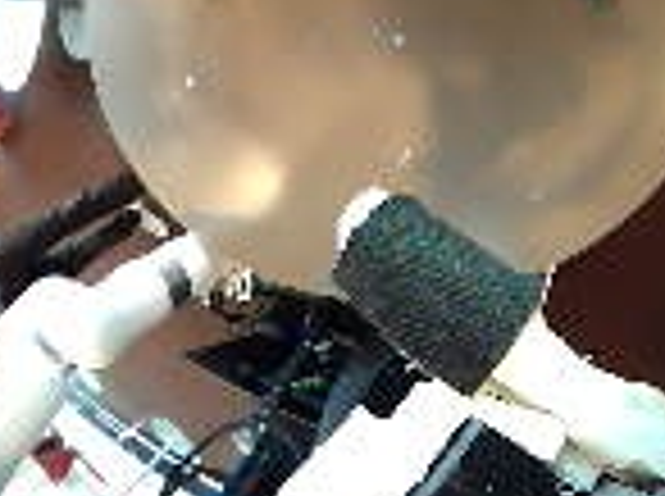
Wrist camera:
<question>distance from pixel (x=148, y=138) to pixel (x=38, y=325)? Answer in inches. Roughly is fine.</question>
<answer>12 inches</answer>
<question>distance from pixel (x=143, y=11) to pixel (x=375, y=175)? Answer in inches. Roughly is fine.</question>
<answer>16 inches</answer>
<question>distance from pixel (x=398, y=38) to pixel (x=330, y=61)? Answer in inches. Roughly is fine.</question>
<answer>3 inches</answer>
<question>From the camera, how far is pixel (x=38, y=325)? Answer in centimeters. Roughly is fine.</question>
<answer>34 centimeters</answer>
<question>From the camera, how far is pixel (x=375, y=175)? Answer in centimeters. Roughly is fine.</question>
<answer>36 centimeters</answer>
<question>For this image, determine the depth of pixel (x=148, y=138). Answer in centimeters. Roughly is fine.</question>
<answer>47 centimeters</answer>
